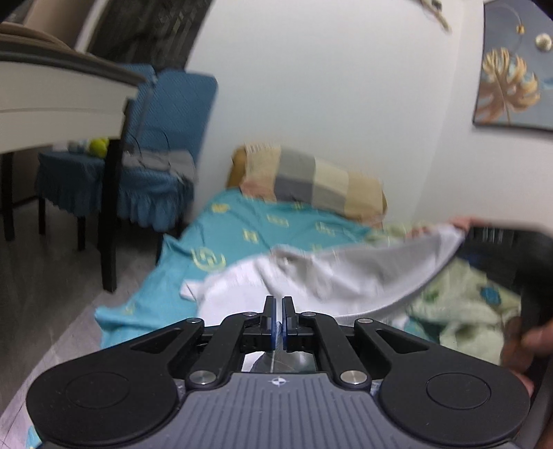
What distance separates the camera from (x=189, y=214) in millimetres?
1460

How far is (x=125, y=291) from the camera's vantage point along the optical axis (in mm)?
872

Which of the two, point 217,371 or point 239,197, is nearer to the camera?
point 217,371

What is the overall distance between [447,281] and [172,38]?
1801 mm

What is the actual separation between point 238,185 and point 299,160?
0.315 meters

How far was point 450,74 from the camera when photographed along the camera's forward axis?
3.710 ft

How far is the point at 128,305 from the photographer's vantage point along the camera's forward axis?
14.26 inches

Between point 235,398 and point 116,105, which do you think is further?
point 116,105

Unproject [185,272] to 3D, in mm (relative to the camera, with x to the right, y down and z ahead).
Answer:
(-168, 56, 441)

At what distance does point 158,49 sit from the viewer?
1131mm

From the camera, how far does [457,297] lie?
1.468ft

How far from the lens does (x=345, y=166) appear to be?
136.3 centimetres

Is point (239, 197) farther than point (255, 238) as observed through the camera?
Yes

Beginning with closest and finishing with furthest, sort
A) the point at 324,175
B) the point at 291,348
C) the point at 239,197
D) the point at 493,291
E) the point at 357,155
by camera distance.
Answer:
the point at 291,348 → the point at 493,291 → the point at 239,197 → the point at 324,175 → the point at 357,155

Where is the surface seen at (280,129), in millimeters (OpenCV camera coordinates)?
(7, -596, 1287)

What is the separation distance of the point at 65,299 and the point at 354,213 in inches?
50.16

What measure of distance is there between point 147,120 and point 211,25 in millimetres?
668

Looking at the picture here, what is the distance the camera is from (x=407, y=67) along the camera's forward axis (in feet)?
3.749

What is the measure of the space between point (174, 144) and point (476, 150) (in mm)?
1588

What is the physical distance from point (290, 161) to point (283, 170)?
73 mm

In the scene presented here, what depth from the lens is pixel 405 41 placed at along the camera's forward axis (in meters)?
1.075

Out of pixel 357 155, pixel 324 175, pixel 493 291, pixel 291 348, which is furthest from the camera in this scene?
pixel 357 155

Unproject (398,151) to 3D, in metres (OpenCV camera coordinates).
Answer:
(0.702, -0.531, 1.336)
